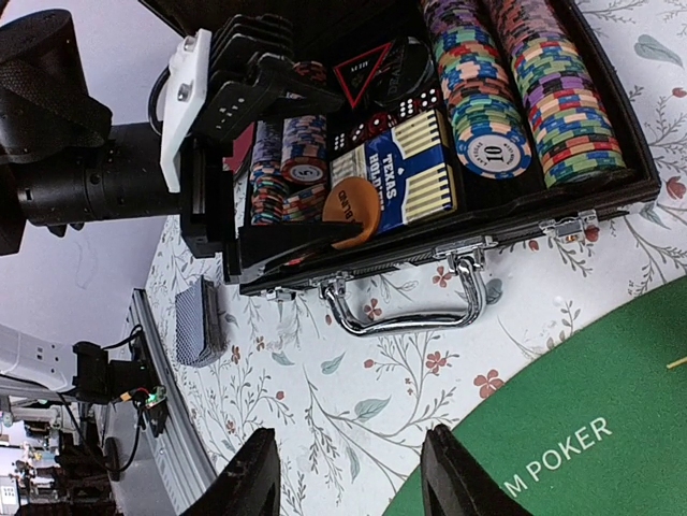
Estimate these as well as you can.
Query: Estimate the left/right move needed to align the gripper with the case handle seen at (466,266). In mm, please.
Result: Right: 59 mm
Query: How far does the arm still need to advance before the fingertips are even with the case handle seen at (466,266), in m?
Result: 0.093 m
